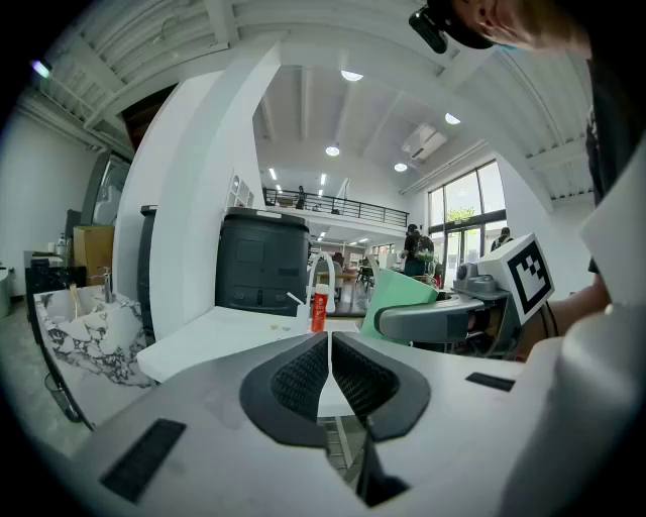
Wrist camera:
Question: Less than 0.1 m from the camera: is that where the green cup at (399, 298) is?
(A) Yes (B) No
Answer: (B) No

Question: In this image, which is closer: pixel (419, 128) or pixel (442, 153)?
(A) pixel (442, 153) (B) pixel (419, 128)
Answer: (B) pixel (419, 128)

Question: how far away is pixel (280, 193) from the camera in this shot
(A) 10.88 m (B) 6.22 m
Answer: (B) 6.22 m

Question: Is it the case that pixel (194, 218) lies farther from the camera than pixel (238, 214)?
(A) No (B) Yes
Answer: (A) No

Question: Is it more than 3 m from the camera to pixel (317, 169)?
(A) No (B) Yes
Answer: (B) Yes

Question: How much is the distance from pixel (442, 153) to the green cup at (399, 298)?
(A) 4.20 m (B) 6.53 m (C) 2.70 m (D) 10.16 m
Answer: (B) 6.53 m

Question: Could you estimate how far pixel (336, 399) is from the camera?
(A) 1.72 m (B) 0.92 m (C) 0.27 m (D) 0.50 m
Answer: (C) 0.27 m

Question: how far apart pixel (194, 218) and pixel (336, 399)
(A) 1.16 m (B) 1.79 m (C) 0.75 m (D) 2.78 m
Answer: (C) 0.75 m

